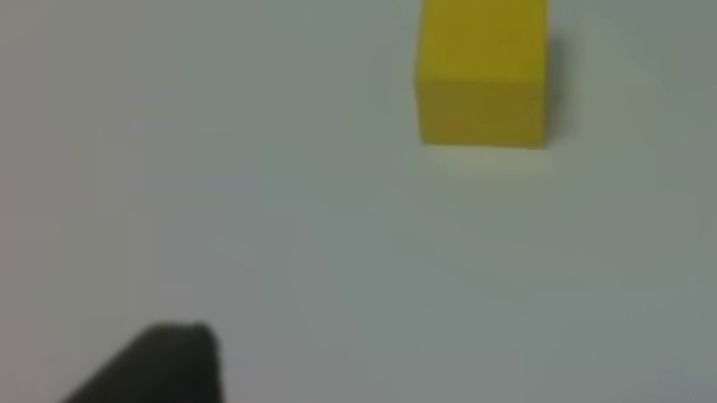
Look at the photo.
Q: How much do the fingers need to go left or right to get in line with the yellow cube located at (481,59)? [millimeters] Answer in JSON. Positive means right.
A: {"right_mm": -10}
